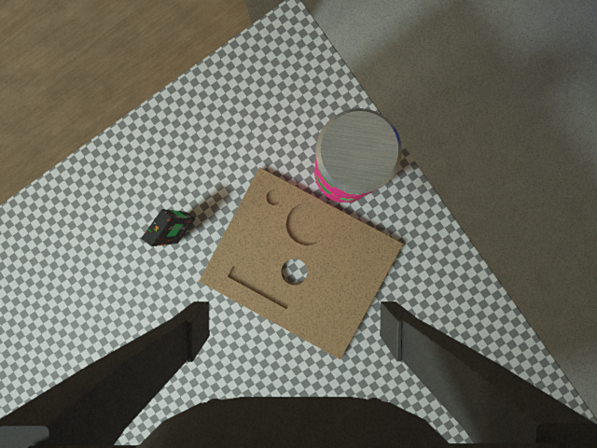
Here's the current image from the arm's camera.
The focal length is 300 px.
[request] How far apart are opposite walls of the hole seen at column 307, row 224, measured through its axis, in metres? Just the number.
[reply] 0.051
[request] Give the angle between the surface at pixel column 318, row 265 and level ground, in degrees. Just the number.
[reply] 0
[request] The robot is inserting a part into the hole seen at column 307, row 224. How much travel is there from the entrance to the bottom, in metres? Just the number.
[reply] 0.005
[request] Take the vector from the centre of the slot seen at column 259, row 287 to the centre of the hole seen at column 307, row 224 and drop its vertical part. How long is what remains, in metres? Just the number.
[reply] 0.095
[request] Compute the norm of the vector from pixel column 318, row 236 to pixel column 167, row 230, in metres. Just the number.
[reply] 0.169
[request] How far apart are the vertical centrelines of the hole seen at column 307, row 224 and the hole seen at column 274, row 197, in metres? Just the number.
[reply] 0.051
